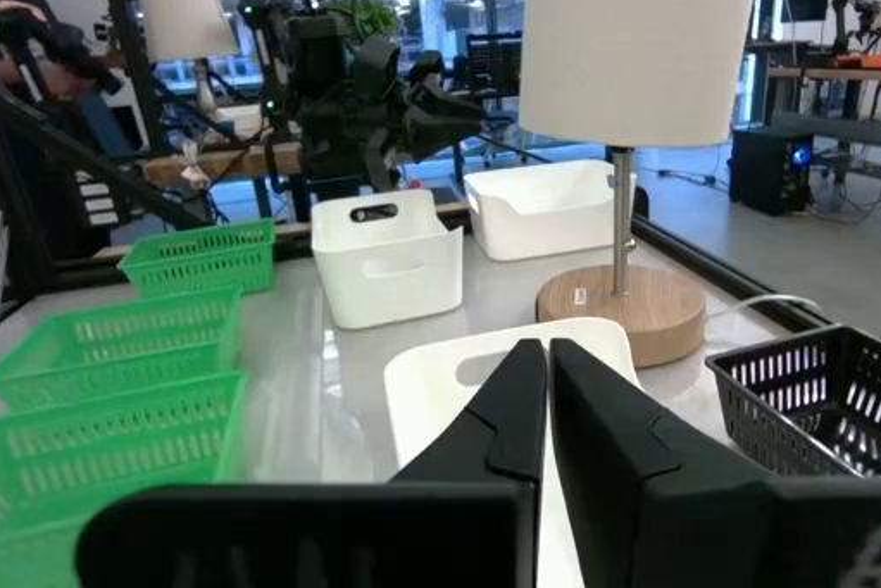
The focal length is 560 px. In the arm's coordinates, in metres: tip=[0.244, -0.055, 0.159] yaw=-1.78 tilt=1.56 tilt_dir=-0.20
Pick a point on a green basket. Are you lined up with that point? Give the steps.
Green basket: at (49, 461)
Spot straight below the gripper: below the picture
Gap right in the picture ~ -0.315 m
Gap up in the picture ~ 0.195 m
Picture right, in the arm's axes = (cos(yaw), sin(yaw)) = (cos(-1.78), sin(-1.78)) = (-0.208, -0.978)
Picture up, in the arm's axes = (-sin(yaw), cos(yaw)) = (0.978, -0.208)
Move = gap right * picture right + gap up * picture up = -0.315 * (-0.208, -0.978) + 0.195 * (0.978, -0.208) = (0.256, 0.268) m
Goal = tip + move = (0.244, -0.055) + (0.256, 0.268) = (0.500, 0.213) m
Length of the move = sqrt(0.256**2 + 0.268**2) = 0.371 m
Lined up (within 0.02 m)? 0.371 >= 0.02, so no
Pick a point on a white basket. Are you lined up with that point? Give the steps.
White basket: at (390, 259)
Spot straight below the gripper: below the picture
Gap right in the picture ~ -0.120 m
Gap up in the picture ~ 0.372 m
Picture right, in the arm's axes = (cos(yaw), sin(yaw)) = (cos(-1.78), sin(-1.78)) = (-0.208, -0.978)
Picture up, in the arm's axes = (-sin(yaw), cos(yaw)) = (0.978, -0.208)
Move = gap right * picture right + gap up * picture up = -0.120 * (-0.208, -0.978) + 0.372 * (0.978, -0.208) = (0.389, 0.040) m
Goal = tip + move = (0.244, -0.055) + (0.389, 0.040) = (0.633, -0.015) m
Length of the move = sqrt(0.389**2 + 0.040**2) = 0.391 m
Lined up (within 0.02 m)? 0.391 >= 0.02, so no
